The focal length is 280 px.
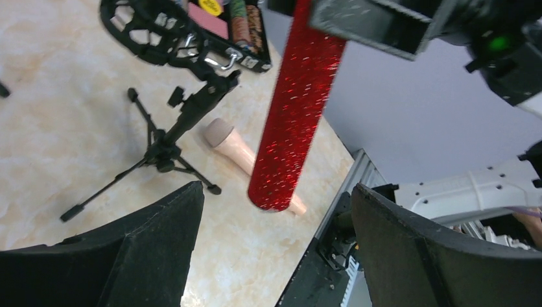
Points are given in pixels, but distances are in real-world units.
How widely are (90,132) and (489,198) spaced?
566mm

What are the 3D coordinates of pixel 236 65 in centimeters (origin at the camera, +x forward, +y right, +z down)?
(60.5, -7.3, -19.0)

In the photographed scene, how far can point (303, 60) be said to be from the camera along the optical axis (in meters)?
0.173

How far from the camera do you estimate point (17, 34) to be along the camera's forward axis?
342mm

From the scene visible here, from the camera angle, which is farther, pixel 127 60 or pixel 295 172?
pixel 127 60

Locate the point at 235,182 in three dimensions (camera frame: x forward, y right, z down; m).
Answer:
(0.472, -0.059, 0.048)

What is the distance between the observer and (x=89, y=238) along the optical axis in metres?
0.077

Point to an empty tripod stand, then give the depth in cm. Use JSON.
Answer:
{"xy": [164, 148], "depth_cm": 33.1}

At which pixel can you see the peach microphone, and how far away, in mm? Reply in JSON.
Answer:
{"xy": [234, 147], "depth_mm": 453}

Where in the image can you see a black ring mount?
[153,27]

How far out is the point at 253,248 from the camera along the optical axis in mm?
442

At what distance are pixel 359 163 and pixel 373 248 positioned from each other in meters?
0.714

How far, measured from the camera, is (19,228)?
0.272 metres

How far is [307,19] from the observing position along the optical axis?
0.485 ft

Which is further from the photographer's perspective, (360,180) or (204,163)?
(360,180)

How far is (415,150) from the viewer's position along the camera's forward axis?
30.11 inches

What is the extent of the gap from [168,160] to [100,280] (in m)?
0.286

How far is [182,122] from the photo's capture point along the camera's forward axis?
0.960 ft

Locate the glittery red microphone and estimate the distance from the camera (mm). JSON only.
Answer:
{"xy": [294, 108], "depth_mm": 187}

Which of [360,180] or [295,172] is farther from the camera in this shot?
[360,180]

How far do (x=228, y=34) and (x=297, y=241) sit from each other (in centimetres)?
44.7
